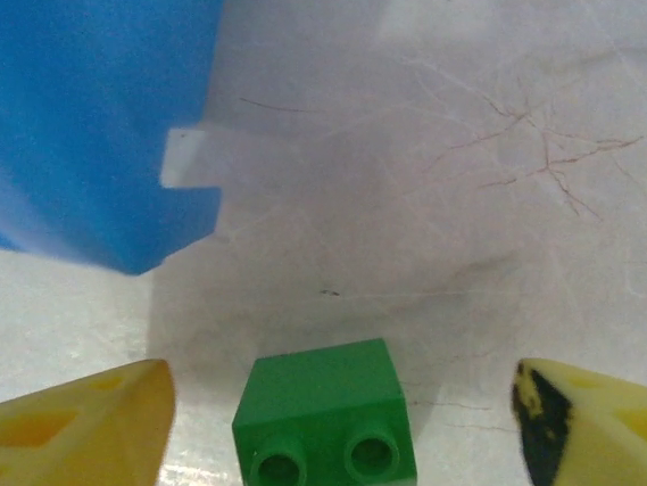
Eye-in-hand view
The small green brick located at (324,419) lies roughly 15 millimeters from the fingertips.
